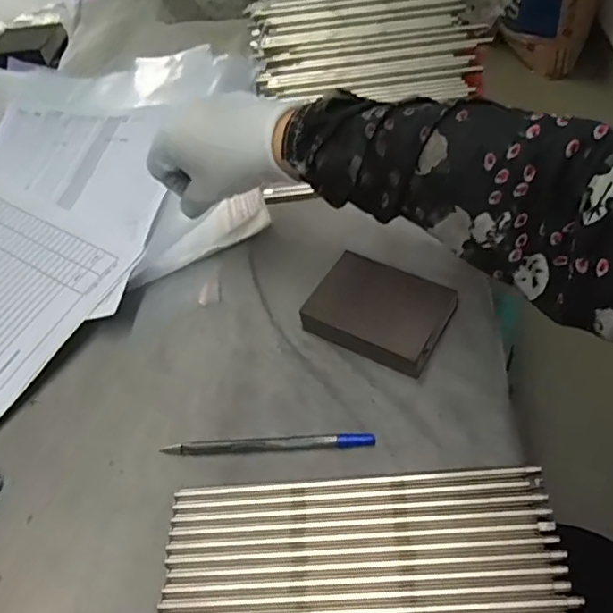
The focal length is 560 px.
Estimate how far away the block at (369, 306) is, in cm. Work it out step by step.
Edge pixels: (316, 285), (439, 340)
True span across the view ~ 9.9 cm
Span in the image = sqrt((439 - 316)**2 + (340 - 285)**2) = 135 px
Distance from the camera = focal length * true span / span in the image = 560 * 9.9 / 135 = 41.1 cm
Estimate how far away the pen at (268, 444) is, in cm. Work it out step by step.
Edge pixels: (160, 449), (376, 438)
True span across the view ~ 14.3 cm
Span in the image = sqrt((376 - 160)**2 + (449 - 438)**2) = 216 px
Distance from the camera = focal length * true span / span in the image = 560 * 14.3 / 216 = 37.1 cm
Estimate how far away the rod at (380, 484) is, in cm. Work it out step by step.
Edge pixels: (184, 489), (543, 479)
True span across the view ~ 22.4 cm
Span in the image = sqrt((543 - 184)**2 + (489 - 479)**2) = 359 px
Distance from the camera = focal length * true span / span in the image = 560 * 22.4 / 359 = 34.9 cm
